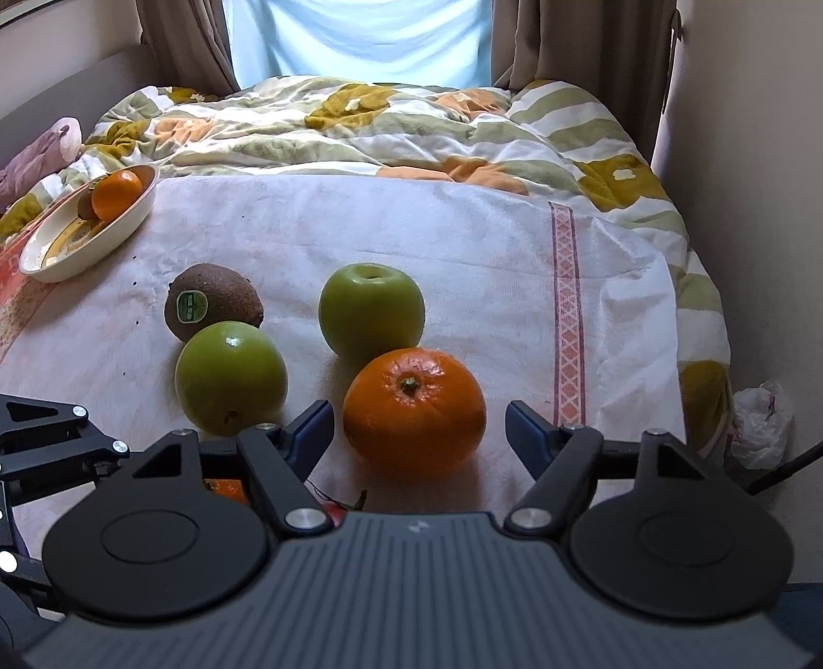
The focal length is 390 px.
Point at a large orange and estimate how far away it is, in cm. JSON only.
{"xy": [415, 407], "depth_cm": 11.9}
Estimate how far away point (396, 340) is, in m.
0.18
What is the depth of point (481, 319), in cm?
22.5
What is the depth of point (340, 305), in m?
0.18
